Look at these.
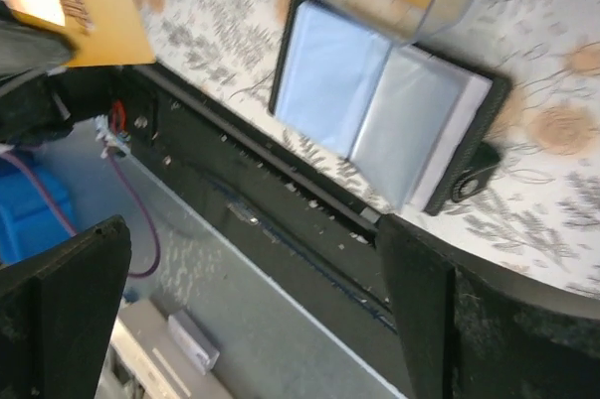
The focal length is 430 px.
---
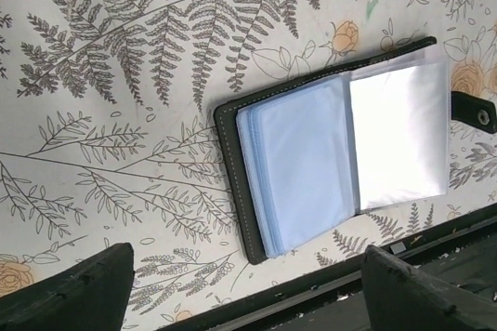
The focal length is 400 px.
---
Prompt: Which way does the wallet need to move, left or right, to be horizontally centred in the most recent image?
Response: left

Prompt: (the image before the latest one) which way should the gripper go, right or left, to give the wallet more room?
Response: left

